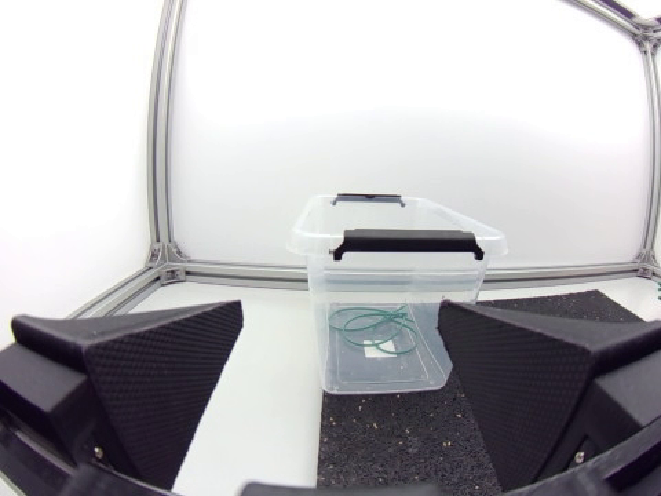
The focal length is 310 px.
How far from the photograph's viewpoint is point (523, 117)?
1.807 feet

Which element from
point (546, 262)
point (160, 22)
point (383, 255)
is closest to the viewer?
point (383, 255)

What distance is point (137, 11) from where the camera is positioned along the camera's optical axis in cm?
38.1

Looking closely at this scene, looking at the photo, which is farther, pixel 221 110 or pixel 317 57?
pixel 221 110

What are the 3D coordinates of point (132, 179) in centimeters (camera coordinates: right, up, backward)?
(-39.0, 12.6, -51.4)

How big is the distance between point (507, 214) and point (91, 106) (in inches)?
32.86

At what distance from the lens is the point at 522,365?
50 mm

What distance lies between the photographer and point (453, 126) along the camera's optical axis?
56.7cm

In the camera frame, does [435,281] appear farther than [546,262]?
No

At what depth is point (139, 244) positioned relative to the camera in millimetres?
560

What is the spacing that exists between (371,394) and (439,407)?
0.074 m

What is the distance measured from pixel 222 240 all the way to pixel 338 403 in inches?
18.20

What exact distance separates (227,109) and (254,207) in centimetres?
21.4

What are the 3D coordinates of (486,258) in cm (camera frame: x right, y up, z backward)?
(13.4, -1.1, -24.4)

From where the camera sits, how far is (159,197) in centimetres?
58.3

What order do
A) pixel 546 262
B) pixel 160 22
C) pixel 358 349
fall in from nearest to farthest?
pixel 358 349 < pixel 160 22 < pixel 546 262

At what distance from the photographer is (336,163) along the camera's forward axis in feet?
1.961

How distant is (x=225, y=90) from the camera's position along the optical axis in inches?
22.17

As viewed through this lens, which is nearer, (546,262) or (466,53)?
(466,53)

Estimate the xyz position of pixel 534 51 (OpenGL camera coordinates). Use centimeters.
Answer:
(47.8, 44.8, -50.2)

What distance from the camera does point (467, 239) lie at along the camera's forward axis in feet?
0.750

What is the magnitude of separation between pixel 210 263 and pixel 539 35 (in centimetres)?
93.7

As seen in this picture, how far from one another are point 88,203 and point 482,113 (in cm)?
76.3
